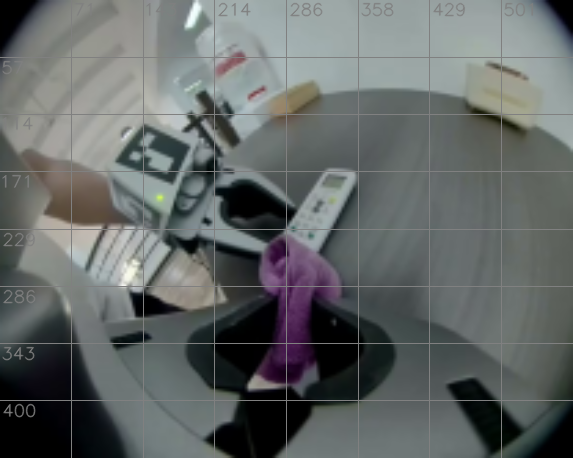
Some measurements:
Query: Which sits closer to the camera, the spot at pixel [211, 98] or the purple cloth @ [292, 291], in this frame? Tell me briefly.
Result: The purple cloth @ [292, 291].
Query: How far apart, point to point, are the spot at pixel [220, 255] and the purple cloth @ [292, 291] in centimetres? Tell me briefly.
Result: 17.8 cm or so.
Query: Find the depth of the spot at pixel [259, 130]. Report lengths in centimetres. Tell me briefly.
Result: Looks like 55.7 cm.
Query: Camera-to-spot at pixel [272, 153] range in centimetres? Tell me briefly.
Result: The depth is 36.3 cm.
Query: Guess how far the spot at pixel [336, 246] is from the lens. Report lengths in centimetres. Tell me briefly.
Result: I'd say 16.2 cm.
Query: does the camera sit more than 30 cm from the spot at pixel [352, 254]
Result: Nope.
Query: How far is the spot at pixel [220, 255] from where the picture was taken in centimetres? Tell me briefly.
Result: Approximately 23.5 cm.
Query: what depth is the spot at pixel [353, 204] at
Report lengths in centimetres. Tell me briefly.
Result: About 18.0 cm.
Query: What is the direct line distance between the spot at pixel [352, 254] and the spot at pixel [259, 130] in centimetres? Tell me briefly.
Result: My estimate is 63.6 cm.
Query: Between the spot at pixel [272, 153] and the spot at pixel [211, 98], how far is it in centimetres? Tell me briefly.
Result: The distance is about 200.7 cm.
